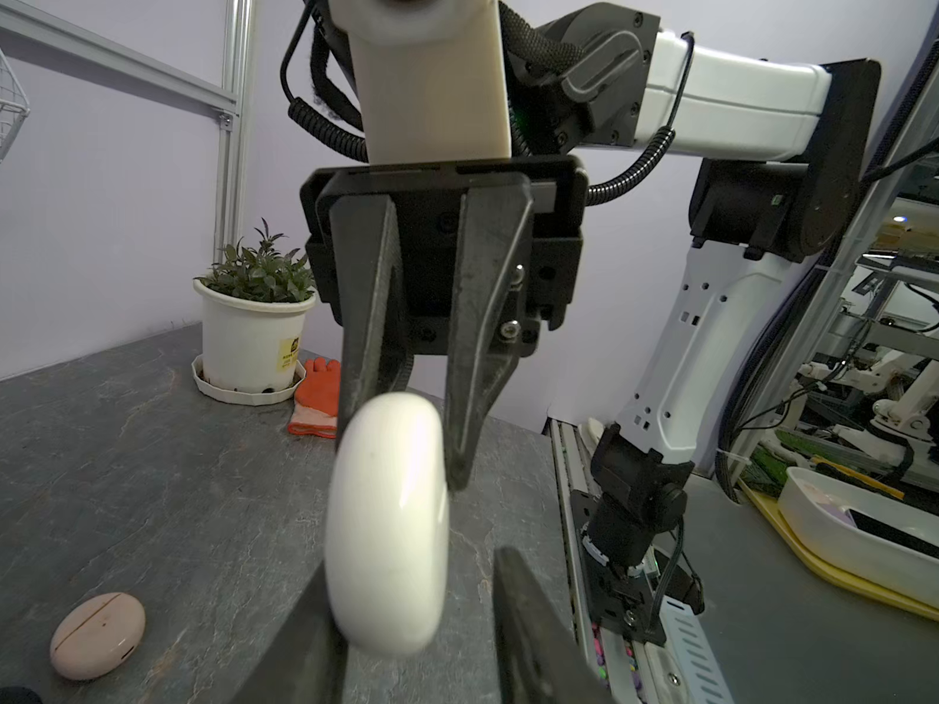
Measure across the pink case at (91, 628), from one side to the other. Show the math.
Actual span ≈ 4.8 cm
Edges: (76, 607), (119, 664)
Span in pixels = √((119 − 76)² + (664 − 607)²) = 71 px
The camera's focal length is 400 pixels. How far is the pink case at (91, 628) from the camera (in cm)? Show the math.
Distance = focal length × actual span / span in pixels = 400 × 4.8 / 71 = 27.0 cm
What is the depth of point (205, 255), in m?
0.81
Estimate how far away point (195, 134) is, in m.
0.71
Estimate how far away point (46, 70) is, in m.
0.48
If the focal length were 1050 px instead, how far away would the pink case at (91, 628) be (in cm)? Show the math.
Distance = focal length × actual span / span in pixels = 1050 × 4.8 / 71 = 71.0 cm
